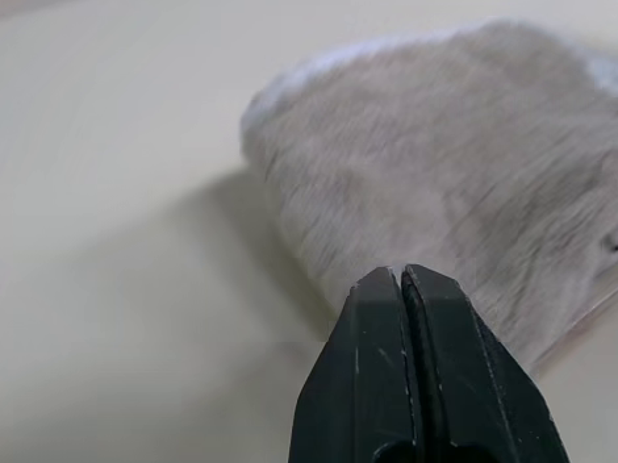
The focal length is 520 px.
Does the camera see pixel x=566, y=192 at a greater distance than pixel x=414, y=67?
Nope.
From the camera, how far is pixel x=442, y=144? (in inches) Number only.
6.1
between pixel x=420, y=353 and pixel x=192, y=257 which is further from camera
pixel x=192, y=257
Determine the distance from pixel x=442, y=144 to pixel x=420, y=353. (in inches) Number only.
3.9
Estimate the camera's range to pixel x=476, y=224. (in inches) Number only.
5.4
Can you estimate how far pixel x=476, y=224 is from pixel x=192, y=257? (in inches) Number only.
3.7
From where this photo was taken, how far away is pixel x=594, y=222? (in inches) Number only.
4.8
